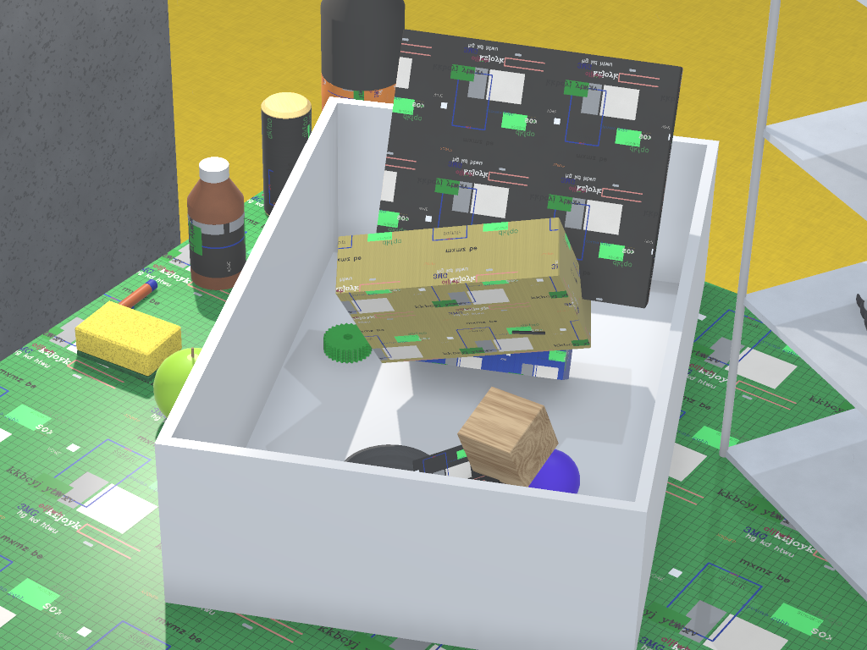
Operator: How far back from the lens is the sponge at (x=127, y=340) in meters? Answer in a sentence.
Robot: The estimated depth of the sponge at (x=127, y=340) from the camera is 2.16 metres.
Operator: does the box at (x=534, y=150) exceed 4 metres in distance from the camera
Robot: No
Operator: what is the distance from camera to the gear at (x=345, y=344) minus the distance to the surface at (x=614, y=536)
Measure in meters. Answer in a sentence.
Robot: The depth of the gear at (x=345, y=344) exceeds that of the surface at (x=614, y=536) by 0.43 metres.
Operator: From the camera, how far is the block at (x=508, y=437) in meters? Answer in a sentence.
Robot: The block at (x=508, y=437) lies at roughly 1.88 metres from the camera.
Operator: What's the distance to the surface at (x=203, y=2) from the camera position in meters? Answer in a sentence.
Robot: From the viewpoint of this photo, the surface at (x=203, y=2) is 4.67 metres away.
